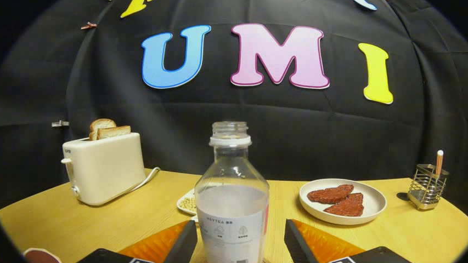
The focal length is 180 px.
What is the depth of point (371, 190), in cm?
34.0
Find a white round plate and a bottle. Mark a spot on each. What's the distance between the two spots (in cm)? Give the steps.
White round plate: pixel (371, 209), depth ≈ 28.2 cm
Bottle: pixel (232, 206), depth ≈ 11.1 cm
Offset across the image ≈ 28.5 cm
Depth offset = 28.2 - 11.1 = 17.1 cm
Total distance = √(offset across the image² + depth offset²) = √(28.5² + 17.1²) = 33.2 cm
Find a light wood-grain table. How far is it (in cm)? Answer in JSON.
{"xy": [108, 225], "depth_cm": 24.2}
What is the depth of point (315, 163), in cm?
59.1
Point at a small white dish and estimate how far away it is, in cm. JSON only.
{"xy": [186, 202], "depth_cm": 34.2}
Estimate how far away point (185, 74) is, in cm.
58.0
